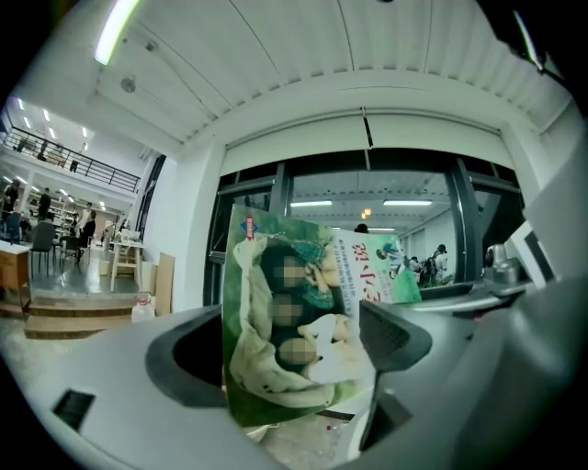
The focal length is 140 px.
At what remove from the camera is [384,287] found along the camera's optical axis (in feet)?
0.416

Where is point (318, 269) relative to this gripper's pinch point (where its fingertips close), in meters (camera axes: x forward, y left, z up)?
(0.003, -0.012, 0.027)

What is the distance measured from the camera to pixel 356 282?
0.120m

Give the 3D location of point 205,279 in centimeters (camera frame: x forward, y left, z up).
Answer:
(144.1, 105.7, -49.9)

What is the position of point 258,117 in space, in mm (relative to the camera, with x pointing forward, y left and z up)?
(1200, 390, 1318)

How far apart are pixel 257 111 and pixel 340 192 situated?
107.95 inches

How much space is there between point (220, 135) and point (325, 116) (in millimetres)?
1327

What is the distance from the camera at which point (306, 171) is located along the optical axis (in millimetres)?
1420

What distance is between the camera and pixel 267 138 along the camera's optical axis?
52.91 inches

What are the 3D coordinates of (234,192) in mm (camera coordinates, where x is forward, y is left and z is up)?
(1467, 682, 519)

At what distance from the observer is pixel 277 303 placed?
95 mm

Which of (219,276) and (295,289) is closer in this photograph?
(295,289)

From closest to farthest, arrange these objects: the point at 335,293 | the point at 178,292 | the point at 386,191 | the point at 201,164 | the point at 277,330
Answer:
1. the point at 277,330
2. the point at 335,293
3. the point at 178,292
4. the point at 201,164
5. the point at 386,191

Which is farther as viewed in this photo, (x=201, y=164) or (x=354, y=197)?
(x=354, y=197)

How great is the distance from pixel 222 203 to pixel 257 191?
557 millimetres

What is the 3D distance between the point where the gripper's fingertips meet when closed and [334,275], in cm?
3.4

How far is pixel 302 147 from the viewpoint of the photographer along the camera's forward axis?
3.779 ft

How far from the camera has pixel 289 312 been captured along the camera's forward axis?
9.6 cm

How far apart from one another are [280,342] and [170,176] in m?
3.132

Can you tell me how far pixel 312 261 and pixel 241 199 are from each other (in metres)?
1.552

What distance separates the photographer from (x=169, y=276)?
4.458ft

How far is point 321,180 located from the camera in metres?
2.941

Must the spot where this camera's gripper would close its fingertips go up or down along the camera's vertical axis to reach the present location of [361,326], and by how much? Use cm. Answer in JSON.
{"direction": "down", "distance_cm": 2.0}

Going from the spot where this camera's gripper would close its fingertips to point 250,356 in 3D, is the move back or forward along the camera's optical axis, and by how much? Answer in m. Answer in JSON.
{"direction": "back", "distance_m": 0.039}

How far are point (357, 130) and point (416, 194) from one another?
2967 mm

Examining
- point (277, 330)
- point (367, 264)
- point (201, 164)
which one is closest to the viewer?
point (277, 330)

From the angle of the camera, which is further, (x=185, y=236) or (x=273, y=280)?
(x=185, y=236)
